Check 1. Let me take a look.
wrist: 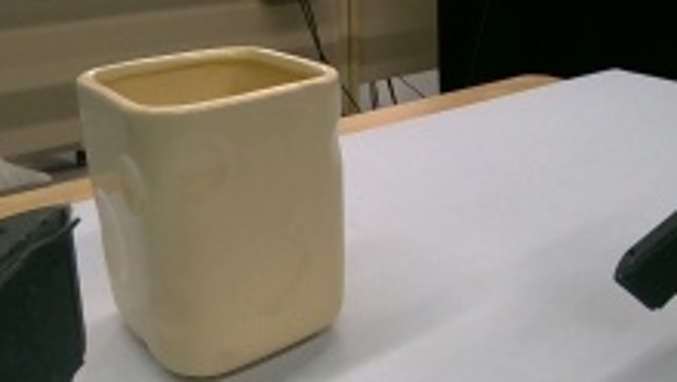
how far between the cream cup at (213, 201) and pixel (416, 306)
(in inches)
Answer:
4.7 in
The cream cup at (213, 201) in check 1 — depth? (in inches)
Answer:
8.9 in
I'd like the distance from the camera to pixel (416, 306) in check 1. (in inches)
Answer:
11.9 in
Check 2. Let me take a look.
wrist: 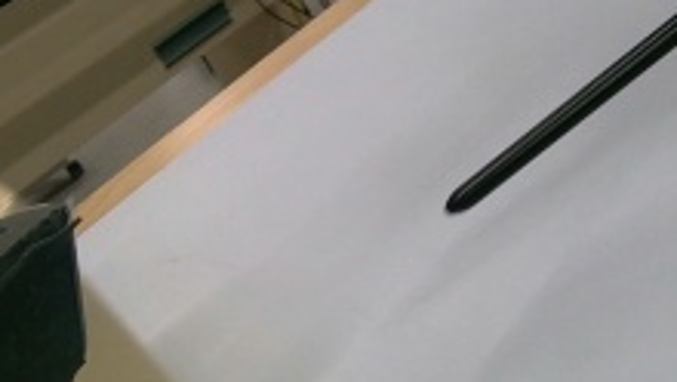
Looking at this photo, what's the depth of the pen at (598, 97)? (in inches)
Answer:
7.7 in
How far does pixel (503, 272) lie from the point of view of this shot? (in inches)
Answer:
9.7 in
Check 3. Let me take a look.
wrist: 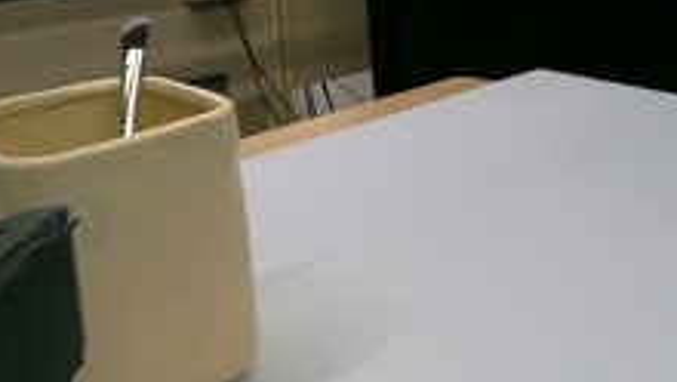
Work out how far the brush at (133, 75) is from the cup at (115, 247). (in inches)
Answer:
3.4 in
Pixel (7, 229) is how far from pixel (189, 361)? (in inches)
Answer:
6.6 in
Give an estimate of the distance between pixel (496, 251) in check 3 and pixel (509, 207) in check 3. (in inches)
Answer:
2.2 in
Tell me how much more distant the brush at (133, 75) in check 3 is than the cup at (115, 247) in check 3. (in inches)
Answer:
2.3 in
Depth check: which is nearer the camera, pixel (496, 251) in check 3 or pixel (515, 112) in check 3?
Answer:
pixel (496, 251) in check 3
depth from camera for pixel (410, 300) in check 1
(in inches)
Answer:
12.1 in
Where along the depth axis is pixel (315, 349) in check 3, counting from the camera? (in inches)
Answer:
11.1 in
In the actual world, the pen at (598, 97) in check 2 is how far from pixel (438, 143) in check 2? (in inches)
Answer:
5.4 in
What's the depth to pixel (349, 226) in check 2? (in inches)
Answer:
12.0 in
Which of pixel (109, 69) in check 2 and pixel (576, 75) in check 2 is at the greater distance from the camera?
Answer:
pixel (109, 69) in check 2
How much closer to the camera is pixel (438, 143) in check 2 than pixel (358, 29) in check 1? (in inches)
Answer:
58.2 in
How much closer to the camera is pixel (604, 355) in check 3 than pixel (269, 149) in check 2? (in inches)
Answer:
5.1 in
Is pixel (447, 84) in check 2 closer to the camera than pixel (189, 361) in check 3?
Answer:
no
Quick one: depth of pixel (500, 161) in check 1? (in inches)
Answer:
18.4 in
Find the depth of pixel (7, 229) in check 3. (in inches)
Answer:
3.2 in
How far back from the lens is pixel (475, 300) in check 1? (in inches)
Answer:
12.0 in
